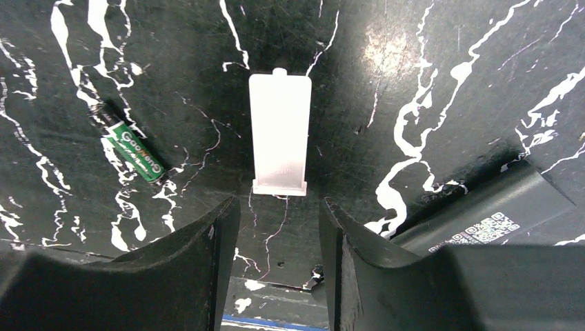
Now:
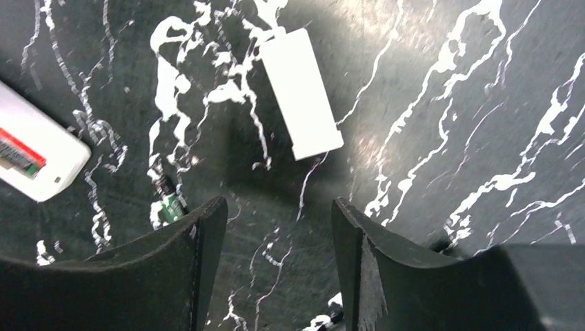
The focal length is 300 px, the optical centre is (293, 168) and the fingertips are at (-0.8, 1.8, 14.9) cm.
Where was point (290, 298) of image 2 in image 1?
[304, 235]
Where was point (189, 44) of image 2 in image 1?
out of view
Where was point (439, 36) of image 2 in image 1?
out of view
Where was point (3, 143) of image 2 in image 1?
out of view
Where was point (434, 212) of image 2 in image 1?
[503, 111]
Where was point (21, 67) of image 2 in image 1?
out of view
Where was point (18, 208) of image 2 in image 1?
out of view
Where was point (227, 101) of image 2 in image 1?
out of view
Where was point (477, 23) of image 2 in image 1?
out of view
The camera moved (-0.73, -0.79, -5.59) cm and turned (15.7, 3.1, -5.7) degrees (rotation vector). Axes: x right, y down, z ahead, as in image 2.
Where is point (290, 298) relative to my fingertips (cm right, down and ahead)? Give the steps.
Match in image 1: (304, 235)
Lens distortion: small
With the camera's turn undone = (304, 235) rotated by (-15.7, -3.1, 5.7) degrees = (276, 329)
Shift in y = 329 - 298 = 31 px
Pixels from centre = 329 - 168 = 161 px
Depth = (focal length * move down - pixels from centre * move ahead) / shift = (300 * (-0.79) - 161 * (-5.59)) / 31 = (-237 - (-899.99)) / 31 = 662.99 / 31 = 21.4 cm
Right of the camera = (x - centre x) * depth / focal length = (290 - 293) * 21.4 / 300 = -0.2 cm
Down from the camera = (y - centre y) * depth / focal length = (298 - 168) * 21.4 / 300 = 9.3 cm
From the fingertips = (right, down, depth) - fingertips = (-0.2, 9.3, 21.4) - (-0.8, 1.8, 14.9) = (0.6, 7.5, 6.5) cm
Would closing now pinch that exact spot? no
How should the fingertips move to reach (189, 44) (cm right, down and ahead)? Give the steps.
Match in image 1: out of view, so can't triangulate
Estimated depth ≈ 14.7 cm
Right of the camera = (x - centre x) * depth / focal length = (189 - 293) * 14.7 / 300 = -5.1 cm
Down from the camera = (y - centre y) * depth / focal length = (44 - 168) * 14.7 / 300 = -6.1 cm
From the fingertips = (right, down, depth) - fingertips = (-5.1, -6.1, 14.7) - (-0.8, 1.8, 14.9) = (-4.3, -7.9, -0.2) cm
Would closing now pinch that exact spot? no
